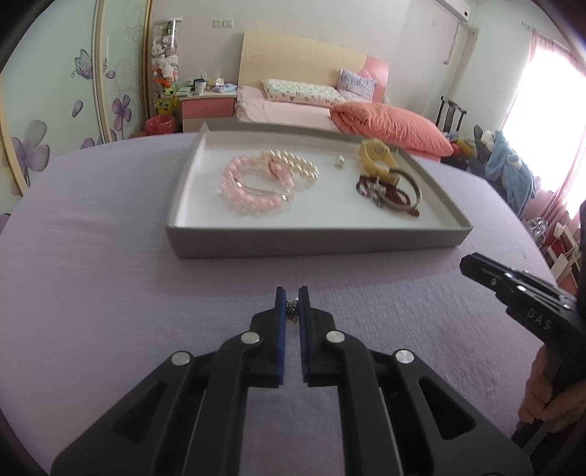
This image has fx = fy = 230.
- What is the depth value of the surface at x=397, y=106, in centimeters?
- Around 210.9 cm.
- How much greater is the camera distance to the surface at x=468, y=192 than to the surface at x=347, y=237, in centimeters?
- Around 21.3 cm.
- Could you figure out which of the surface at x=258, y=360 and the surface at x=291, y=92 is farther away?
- The surface at x=291, y=92.
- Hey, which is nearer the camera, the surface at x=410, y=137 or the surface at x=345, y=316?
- The surface at x=345, y=316.
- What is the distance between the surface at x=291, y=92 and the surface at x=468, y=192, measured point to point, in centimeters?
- Around 150.1 cm.
